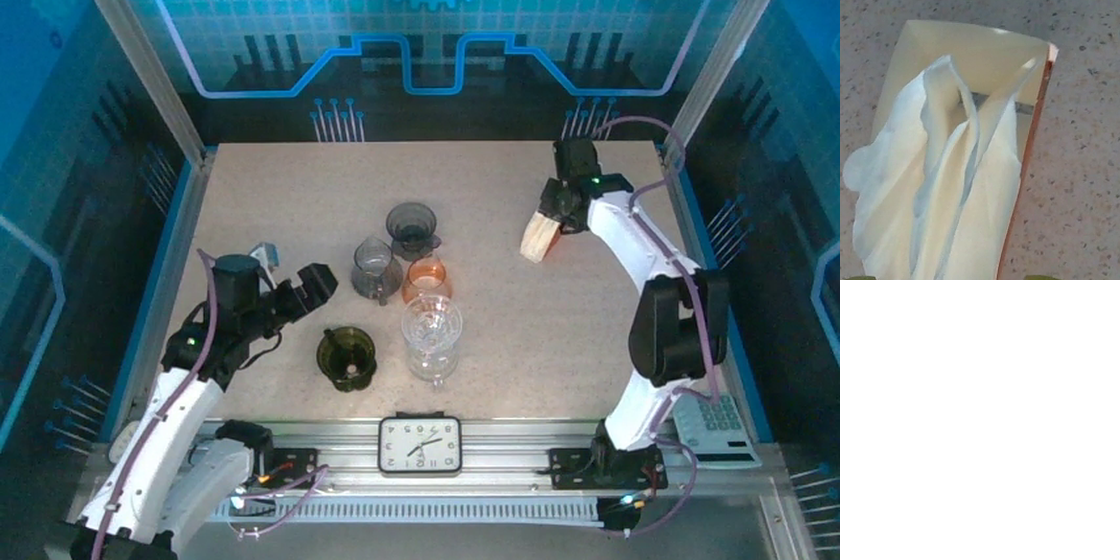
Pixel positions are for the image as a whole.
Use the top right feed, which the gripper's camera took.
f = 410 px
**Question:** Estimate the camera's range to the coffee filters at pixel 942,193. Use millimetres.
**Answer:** 134 millimetres

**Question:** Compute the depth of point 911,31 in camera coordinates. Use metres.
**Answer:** 0.137 metres

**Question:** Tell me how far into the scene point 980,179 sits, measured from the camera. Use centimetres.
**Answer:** 13.4 centimetres

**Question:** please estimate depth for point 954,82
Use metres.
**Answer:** 0.132 metres

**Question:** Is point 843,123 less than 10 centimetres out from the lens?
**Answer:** no

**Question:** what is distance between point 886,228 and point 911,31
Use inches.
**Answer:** 2.8 inches

